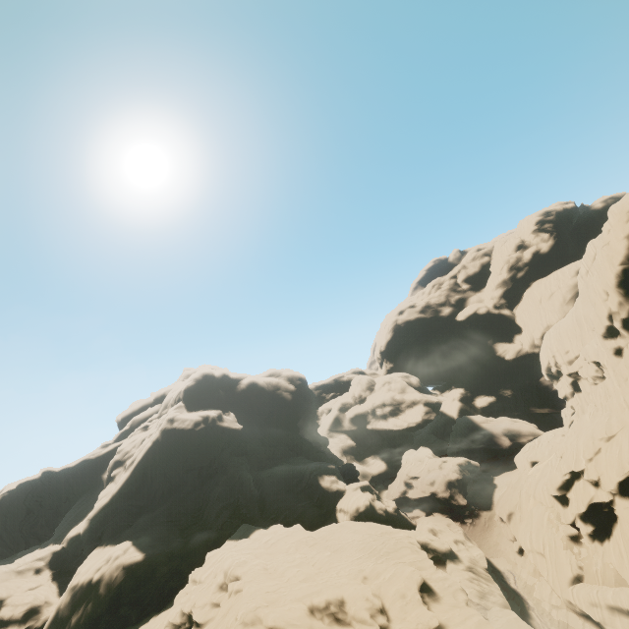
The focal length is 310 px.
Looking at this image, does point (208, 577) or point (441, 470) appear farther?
point (441, 470)

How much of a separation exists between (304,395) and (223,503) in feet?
112

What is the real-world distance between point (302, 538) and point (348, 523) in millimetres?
6511

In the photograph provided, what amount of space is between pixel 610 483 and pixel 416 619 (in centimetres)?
2309

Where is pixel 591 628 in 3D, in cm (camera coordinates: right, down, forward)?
(2680, 3042, 3047)

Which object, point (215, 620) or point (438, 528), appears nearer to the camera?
point (215, 620)

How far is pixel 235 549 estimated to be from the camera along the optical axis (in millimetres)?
35188

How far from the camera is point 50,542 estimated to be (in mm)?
46688

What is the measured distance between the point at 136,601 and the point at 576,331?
71301mm

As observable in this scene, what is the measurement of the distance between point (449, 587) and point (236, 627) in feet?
61.4

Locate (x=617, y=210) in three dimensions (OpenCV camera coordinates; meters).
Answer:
(34.07, -11.65, 35.34)

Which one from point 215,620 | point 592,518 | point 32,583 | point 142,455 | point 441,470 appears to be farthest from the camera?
point 441,470

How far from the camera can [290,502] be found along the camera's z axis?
166ft

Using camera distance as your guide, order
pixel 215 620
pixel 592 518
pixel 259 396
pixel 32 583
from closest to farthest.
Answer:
pixel 215 620, pixel 592 518, pixel 32 583, pixel 259 396

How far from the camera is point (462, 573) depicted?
1414 inches

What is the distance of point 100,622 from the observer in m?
32.8

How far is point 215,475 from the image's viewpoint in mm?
51688

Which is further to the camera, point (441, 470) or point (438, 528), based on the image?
point (441, 470)

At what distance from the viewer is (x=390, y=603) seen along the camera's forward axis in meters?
25.9

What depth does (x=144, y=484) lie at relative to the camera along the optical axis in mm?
49438

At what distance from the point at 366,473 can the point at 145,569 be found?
54.2 m

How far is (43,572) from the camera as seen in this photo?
4094 cm

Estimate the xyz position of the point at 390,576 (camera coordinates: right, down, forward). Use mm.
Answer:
(6925, 23813, 28594)
